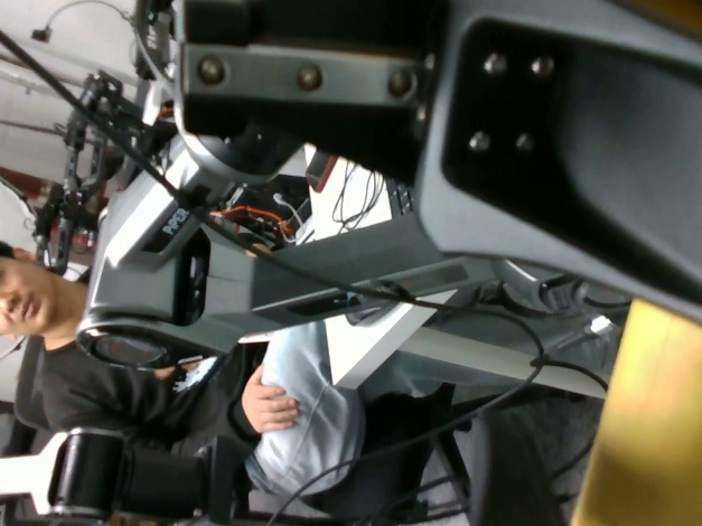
Work out how far the seated person at (61, 363) is from the surface at (20, 127). (Use "N/A" if it's out of view.)
=> Approx. 161.3cm.
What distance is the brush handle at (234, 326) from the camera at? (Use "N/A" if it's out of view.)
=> N/A
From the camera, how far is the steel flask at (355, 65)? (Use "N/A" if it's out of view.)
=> N/A
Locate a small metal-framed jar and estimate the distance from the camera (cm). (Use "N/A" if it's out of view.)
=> N/A
